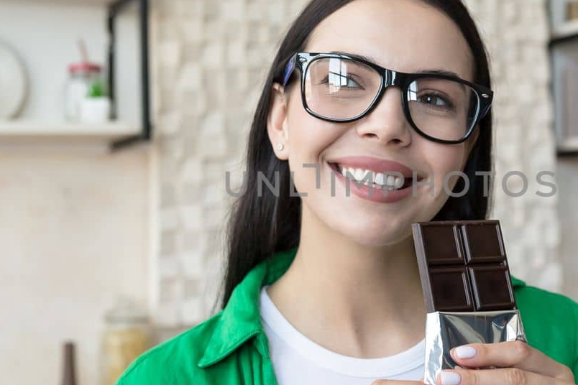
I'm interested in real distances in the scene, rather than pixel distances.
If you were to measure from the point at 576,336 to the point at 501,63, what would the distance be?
1.44 meters

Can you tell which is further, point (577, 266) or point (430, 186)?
point (577, 266)

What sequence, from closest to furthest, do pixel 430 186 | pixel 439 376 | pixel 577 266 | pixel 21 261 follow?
pixel 439 376
pixel 430 186
pixel 21 261
pixel 577 266

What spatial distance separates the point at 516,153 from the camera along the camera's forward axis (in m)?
2.52

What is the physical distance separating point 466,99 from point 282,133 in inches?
9.9

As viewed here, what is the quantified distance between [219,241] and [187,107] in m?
0.33

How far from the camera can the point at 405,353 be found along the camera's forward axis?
1.14 metres

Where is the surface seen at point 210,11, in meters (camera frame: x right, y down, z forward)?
(-0.19, -0.43, 2.30)

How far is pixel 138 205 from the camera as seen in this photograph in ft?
7.58

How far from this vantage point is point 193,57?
2276 millimetres

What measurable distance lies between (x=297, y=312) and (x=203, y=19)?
4.13ft

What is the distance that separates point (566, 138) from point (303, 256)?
1.60 m

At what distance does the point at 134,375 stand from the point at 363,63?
1.42 feet

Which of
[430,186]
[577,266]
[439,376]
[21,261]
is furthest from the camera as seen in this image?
[577,266]

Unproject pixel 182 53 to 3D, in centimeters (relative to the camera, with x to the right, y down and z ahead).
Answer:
(-25, -33, 227)

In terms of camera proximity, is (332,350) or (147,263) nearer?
(332,350)

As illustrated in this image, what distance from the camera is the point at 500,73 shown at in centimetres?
253

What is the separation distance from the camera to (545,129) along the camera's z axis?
2.56 metres

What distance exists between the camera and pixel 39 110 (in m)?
2.23

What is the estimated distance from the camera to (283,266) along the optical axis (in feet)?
4.18

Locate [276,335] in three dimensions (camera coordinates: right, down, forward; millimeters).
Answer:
(-14, 172, 1155)

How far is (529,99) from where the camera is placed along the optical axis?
2.55m

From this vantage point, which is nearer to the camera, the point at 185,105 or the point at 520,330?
the point at 520,330
